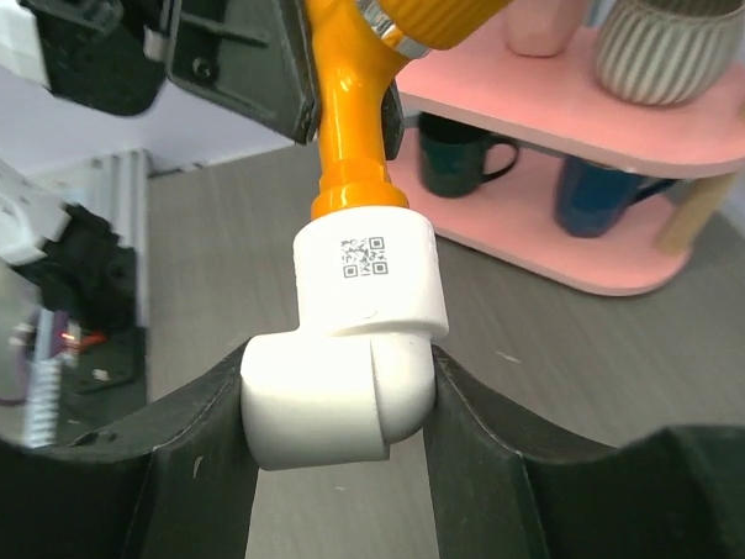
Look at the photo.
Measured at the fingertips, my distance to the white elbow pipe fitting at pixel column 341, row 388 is 0.043 meters.
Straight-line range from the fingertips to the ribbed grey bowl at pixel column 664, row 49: 0.376 meters.
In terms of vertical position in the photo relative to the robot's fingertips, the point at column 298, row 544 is further down.
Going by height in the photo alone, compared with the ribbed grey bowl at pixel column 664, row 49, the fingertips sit lower.
